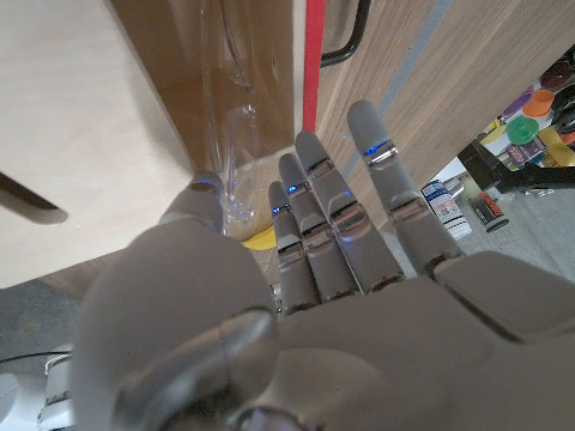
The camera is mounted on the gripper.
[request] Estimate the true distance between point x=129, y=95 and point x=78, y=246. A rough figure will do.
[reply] 0.11 meters
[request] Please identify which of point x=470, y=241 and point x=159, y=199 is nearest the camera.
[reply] point x=159, y=199
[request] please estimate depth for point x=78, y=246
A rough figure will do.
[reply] 0.16 meters
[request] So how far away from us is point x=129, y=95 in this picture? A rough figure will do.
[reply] 0.10 meters
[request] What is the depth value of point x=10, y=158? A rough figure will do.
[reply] 0.10 meters
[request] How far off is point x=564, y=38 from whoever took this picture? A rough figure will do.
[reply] 0.35 meters
